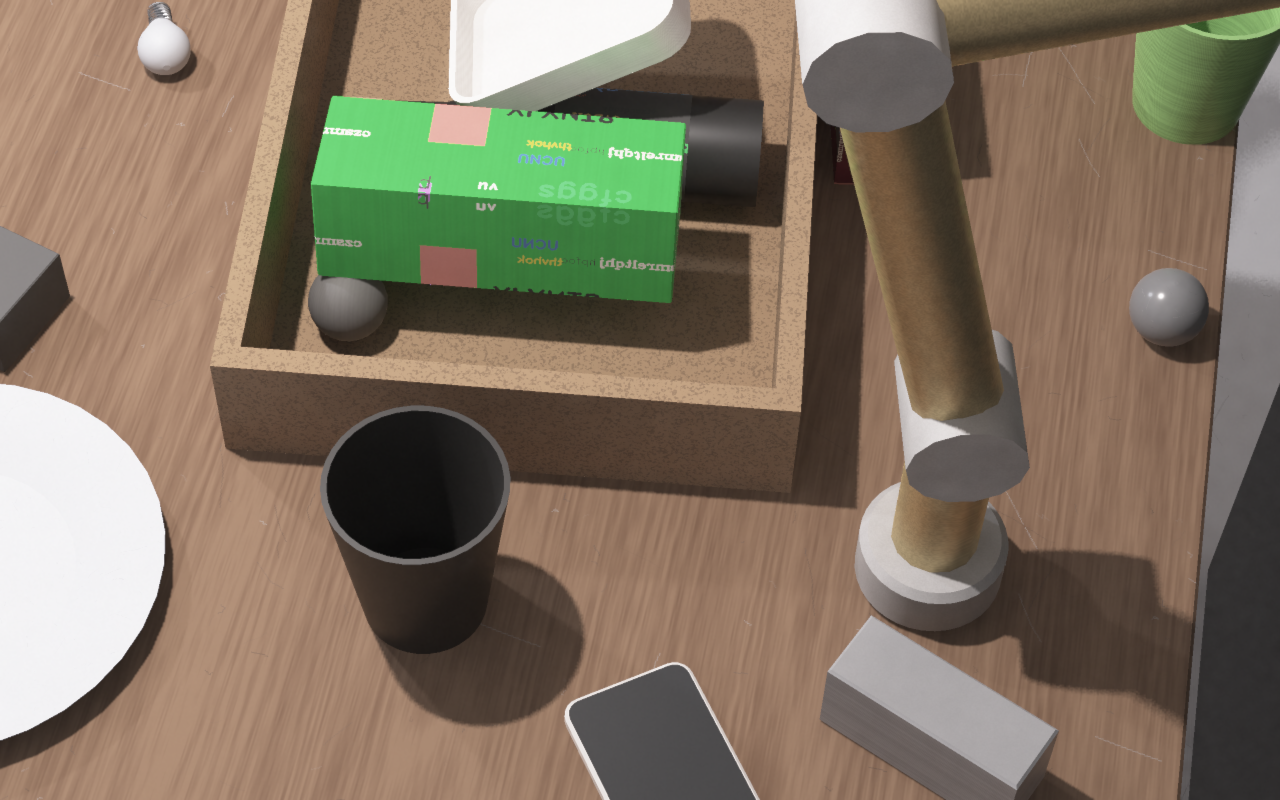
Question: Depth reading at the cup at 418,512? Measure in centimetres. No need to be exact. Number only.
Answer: 133

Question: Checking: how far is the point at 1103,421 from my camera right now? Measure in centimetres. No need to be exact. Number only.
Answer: 141

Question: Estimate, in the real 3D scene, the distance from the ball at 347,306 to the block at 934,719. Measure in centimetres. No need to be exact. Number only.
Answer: 39

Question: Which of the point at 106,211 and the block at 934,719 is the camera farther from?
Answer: point at 106,211

